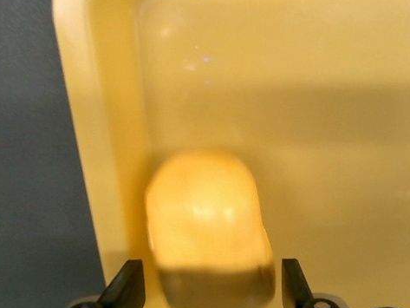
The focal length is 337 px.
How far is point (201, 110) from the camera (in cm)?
16.9
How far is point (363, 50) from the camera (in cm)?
16.5
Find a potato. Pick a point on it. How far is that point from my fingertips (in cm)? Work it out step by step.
Where the fingertips would meet: at (213, 288), depth ≈ 16.4 cm
Potato: at (207, 229), depth ≈ 14.3 cm
Ahead = object depth − fingertip depth = 14.3 − 16.4 = -2.1 cm
Right of the fingertips ≈ -0.1 cm
Down from the fingertips ≈ -3.3 cm
Straight-line distance = √(ahead² + right² + down²) = √((-2.1)² + (-0.1)² + (-3.3)²) = 3.9 cm
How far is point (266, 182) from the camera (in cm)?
18.4
